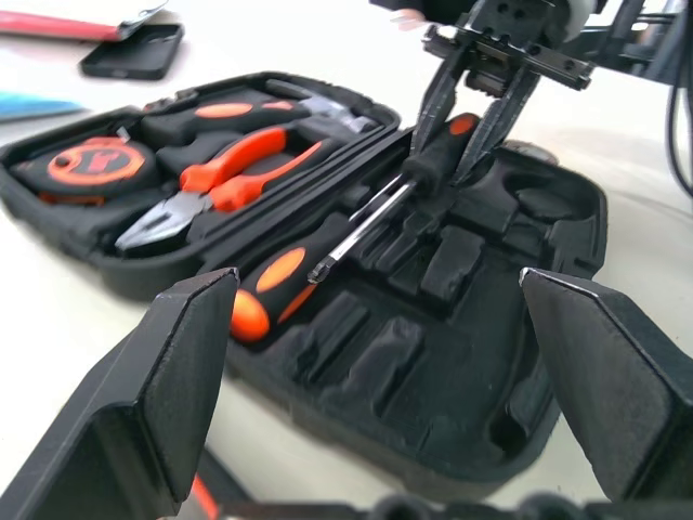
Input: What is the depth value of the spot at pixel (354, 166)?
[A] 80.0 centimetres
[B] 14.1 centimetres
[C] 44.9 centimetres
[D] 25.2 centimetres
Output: D
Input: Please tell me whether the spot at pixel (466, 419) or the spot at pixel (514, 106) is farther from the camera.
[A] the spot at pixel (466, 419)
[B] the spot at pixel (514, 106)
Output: B
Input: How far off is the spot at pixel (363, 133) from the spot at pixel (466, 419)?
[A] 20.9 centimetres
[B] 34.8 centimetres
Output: A
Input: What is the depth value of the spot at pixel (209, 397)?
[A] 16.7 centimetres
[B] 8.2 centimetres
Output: B
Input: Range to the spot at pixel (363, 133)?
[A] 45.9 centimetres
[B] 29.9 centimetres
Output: B
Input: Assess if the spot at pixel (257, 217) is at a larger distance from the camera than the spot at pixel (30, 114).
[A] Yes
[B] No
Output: B
